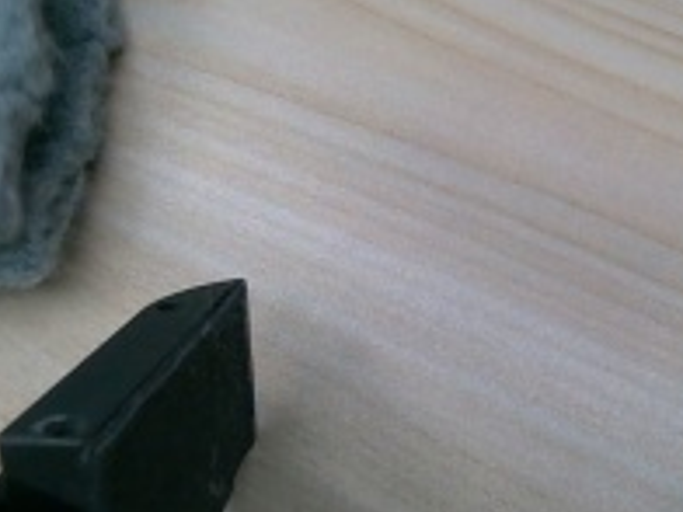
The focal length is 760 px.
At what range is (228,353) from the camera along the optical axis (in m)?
0.09

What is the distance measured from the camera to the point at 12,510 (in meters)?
0.06

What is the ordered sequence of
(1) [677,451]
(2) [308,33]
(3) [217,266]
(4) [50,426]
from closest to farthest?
(4) [50,426]
(1) [677,451]
(3) [217,266]
(2) [308,33]

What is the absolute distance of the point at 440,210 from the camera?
0.394 ft

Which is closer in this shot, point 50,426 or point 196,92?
point 50,426

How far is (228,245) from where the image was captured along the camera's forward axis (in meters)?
0.12

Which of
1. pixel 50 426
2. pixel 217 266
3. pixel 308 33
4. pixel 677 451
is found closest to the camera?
pixel 50 426

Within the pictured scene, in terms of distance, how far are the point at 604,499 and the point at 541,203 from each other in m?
0.05

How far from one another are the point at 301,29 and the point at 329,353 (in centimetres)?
6.4

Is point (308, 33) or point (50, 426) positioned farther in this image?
point (308, 33)

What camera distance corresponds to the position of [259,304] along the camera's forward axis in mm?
117

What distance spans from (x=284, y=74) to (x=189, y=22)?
2.3cm

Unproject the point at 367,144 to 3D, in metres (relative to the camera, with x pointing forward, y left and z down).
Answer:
(0.128, -0.005, -0.019)

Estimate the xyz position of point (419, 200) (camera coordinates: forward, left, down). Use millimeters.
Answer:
(121, -13, -9)

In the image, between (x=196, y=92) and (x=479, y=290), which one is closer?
(x=479, y=290)

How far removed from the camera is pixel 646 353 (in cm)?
10.4

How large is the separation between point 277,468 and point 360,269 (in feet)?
0.10

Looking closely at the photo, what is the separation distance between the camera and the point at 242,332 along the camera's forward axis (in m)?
0.09

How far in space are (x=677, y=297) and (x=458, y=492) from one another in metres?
0.04

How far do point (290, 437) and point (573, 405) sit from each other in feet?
0.13

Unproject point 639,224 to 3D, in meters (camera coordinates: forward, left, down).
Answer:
(0.114, -0.047, -0.005)

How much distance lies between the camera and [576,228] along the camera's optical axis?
0.377 ft

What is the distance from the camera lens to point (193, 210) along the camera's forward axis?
0.13m
